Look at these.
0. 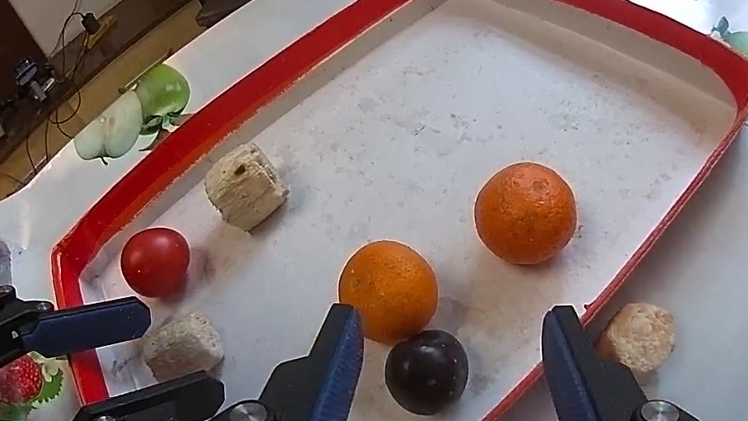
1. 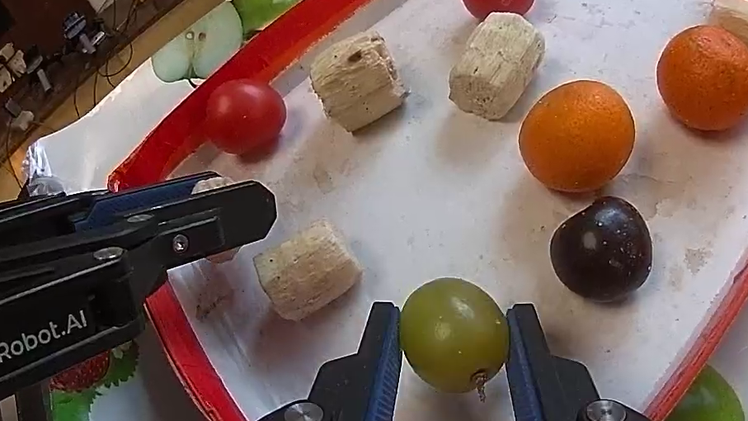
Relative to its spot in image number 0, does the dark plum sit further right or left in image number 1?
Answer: Right
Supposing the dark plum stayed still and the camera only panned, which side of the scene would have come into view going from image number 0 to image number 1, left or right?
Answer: Left
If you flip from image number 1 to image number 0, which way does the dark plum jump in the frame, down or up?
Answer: Down
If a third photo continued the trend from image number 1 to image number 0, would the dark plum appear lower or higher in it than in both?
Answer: Lower
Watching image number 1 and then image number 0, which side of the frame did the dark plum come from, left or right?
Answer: Right
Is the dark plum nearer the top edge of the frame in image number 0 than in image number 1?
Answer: No
